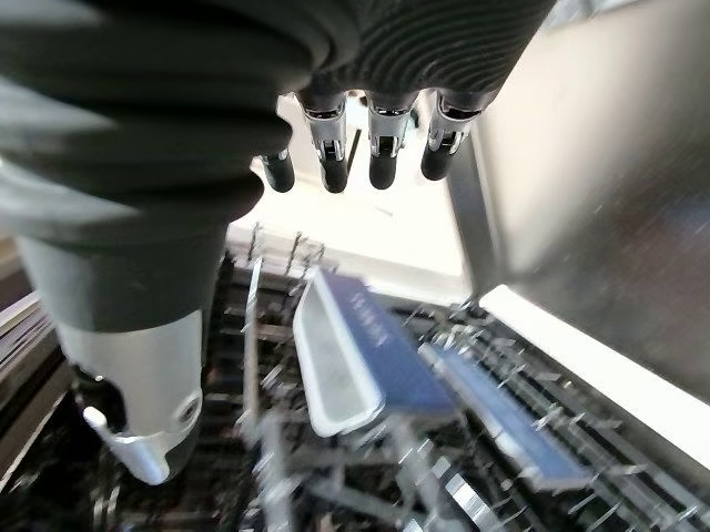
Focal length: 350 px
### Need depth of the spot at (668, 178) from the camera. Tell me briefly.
Roughly 414 mm.

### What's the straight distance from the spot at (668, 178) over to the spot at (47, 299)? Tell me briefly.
I'd say 580 mm.

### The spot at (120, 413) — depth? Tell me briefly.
Approximately 73 mm.

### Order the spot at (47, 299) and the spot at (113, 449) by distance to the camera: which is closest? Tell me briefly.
Going with the spot at (47, 299).

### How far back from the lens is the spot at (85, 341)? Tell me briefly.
Approximately 63 mm.

